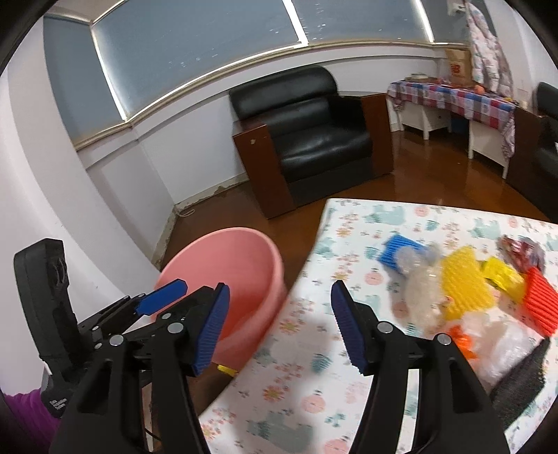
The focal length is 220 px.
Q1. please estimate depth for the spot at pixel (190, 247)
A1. 14.5 inches.

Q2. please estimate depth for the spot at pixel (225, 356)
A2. 8.9 inches.

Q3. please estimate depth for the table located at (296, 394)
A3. 6.8 inches.

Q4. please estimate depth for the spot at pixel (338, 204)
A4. 14.5 inches.

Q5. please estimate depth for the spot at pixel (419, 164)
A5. 50.0 inches.

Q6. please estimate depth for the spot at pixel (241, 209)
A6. 60.1 inches.

